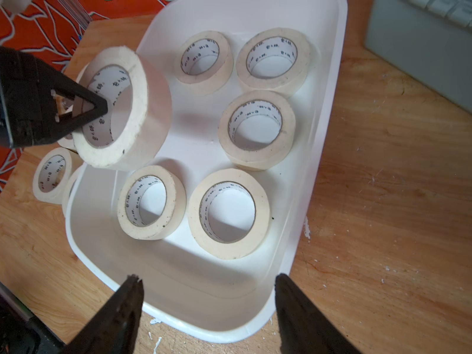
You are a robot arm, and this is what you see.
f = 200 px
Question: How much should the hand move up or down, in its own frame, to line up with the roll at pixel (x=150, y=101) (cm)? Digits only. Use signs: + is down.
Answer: -6.0

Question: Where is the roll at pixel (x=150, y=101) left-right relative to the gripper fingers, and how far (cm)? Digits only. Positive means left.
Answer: +5.6

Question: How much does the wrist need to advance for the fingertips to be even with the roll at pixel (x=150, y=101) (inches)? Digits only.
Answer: 5.4

